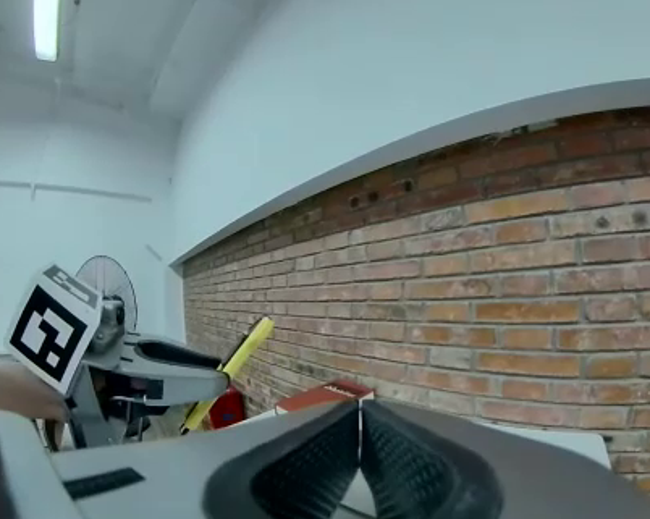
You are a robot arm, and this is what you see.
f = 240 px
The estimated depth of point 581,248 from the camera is 0.317 metres.
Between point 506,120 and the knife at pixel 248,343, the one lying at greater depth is point 506,120.
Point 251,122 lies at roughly 1.059 metres from the camera.
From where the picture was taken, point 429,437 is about 0.065 metres away.
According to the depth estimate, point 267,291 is 1.091 metres from the camera.
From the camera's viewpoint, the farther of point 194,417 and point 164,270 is point 164,270.
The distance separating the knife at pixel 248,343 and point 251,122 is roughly 1.126 metres.
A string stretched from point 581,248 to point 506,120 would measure 0.296 metres.
